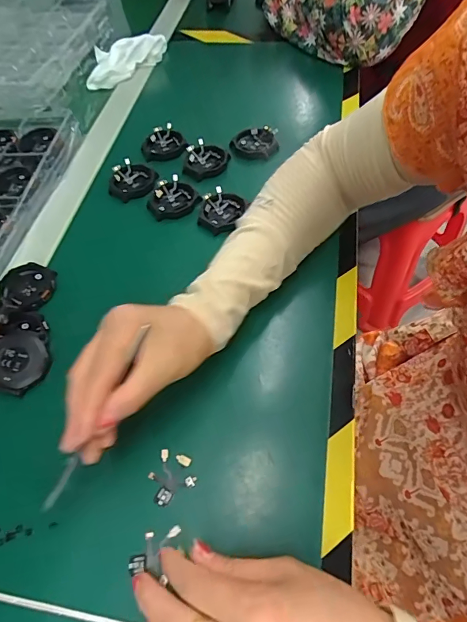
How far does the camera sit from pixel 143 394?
0.256m

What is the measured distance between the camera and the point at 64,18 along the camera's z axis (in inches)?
25.14

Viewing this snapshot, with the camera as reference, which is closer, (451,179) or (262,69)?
(451,179)

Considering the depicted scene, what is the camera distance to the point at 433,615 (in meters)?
0.347

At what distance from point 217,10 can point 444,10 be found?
36.4 cm

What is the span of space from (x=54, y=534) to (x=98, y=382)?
0.112m

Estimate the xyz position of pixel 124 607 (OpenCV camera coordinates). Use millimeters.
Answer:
(-66, 179, 232)

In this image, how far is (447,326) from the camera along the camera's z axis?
0.419m

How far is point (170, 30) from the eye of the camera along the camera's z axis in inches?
26.78

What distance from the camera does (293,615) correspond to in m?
0.179

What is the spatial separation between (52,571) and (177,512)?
0.084m

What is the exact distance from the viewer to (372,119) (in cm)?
31.5

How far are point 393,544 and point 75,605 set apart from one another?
0.294m

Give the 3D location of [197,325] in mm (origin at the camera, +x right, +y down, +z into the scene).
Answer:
(-25, 11, 278)

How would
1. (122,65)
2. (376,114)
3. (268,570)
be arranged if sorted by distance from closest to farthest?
(268,570) < (376,114) < (122,65)

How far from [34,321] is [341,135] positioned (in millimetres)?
310

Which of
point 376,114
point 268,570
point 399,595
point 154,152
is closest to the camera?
point 268,570

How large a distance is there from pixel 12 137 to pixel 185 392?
15.84 inches

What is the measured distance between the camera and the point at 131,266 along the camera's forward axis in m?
0.433

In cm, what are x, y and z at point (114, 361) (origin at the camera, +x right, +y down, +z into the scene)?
(-7.5, 3.2, 24.9)

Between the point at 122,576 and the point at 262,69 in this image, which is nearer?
the point at 122,576

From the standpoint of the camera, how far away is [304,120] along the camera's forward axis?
642mm

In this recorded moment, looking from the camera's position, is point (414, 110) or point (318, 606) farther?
point (414, 110)
